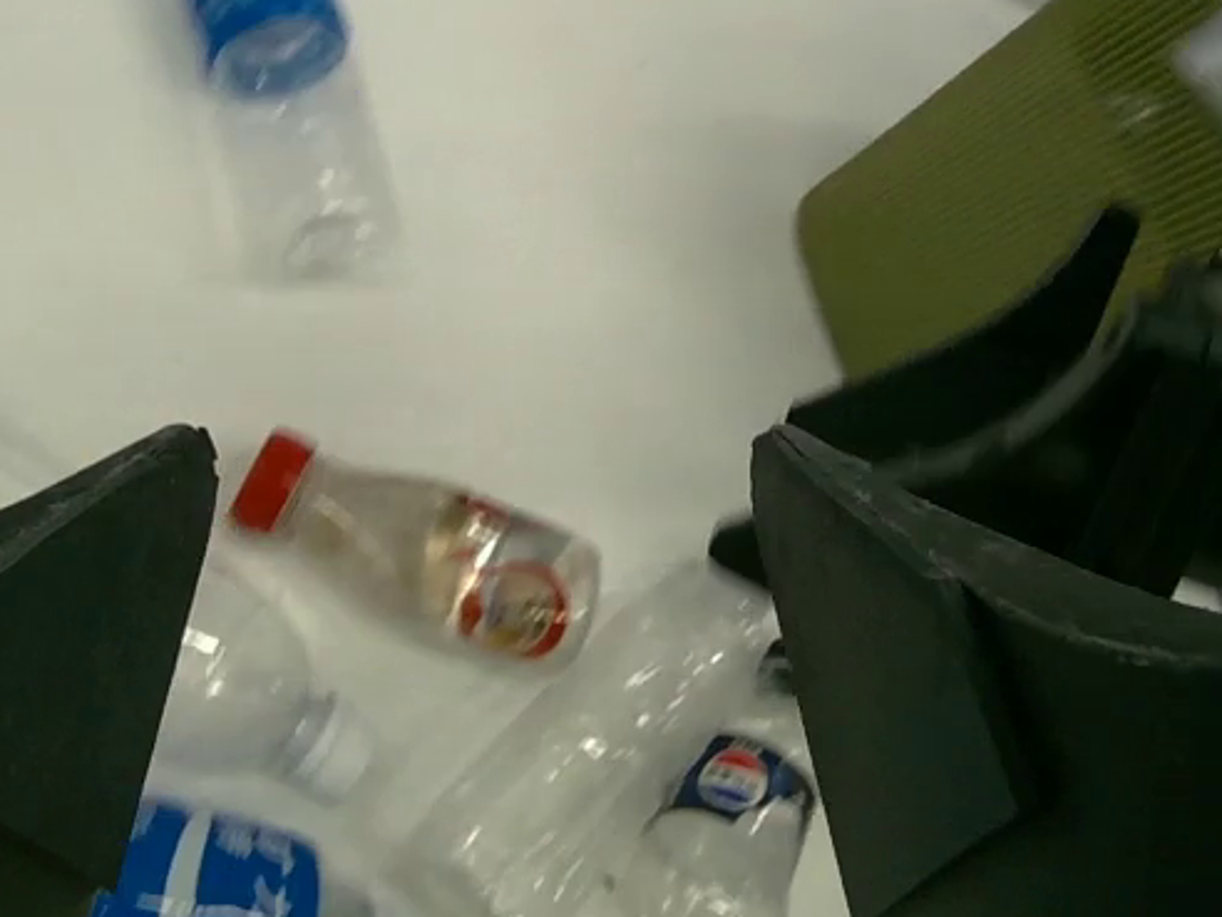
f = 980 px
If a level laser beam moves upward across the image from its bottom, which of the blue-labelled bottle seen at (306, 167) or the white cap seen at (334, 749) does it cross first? the white cap
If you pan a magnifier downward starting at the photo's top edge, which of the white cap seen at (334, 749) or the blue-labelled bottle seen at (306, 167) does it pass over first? the blue-labelled bottle
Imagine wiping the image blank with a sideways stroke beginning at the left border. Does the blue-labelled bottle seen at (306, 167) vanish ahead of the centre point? yes
